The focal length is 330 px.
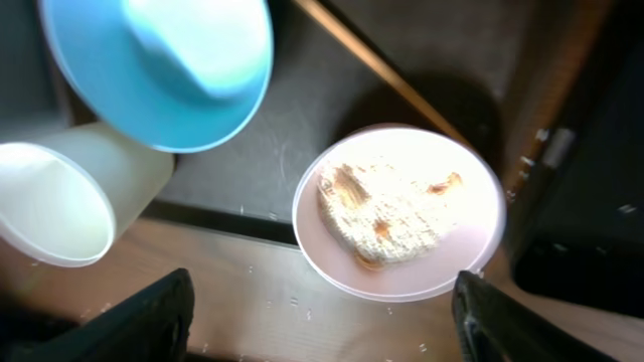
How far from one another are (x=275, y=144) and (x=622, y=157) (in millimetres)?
222

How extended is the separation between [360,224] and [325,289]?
0.279ft

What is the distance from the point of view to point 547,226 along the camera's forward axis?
22.8 centimetres

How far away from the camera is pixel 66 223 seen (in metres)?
0.199

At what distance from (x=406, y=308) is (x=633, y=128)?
0.661ft

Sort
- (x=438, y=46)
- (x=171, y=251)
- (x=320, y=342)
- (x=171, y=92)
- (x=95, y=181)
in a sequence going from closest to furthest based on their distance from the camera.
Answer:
(x=95, y=181) → (x=438, y=46) → (x=171, y=92) → (x=171, y=251) → (x=320, y=342)

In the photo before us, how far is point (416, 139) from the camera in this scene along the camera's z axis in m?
0.194

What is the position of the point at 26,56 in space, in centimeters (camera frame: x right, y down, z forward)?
(-18.5, -7.8, 20.5)

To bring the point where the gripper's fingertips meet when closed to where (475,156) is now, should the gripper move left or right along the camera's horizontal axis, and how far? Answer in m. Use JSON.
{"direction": "right", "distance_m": 0.082}

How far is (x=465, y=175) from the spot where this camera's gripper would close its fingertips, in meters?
0.146

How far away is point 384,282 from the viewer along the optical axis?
227mm

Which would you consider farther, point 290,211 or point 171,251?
point 171,251

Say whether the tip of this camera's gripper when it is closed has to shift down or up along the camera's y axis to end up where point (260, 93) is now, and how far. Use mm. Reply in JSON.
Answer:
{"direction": "up", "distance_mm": 80}

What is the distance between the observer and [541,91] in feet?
0.632

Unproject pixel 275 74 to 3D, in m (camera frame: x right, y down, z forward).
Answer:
(-0.028, -0.068, 0.211)

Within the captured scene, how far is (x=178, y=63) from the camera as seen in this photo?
213 mm

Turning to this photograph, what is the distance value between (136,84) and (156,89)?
12 millimetres

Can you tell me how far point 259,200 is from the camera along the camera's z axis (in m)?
0.254

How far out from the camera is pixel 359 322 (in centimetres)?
29.5

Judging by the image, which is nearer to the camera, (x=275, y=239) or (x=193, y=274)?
(x=275, y=239)

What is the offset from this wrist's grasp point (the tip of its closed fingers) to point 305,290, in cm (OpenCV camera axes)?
(-1.2, 6.3, 19.3)

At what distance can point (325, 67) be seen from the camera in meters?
0.205

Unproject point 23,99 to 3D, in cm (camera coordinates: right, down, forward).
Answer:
(-18.9, -5.2, 20.7)

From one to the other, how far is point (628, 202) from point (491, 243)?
0.101m

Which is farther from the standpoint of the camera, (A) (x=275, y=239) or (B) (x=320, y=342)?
(B) (x=320, y=342)

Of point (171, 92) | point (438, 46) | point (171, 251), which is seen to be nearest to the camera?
point (438, 46)
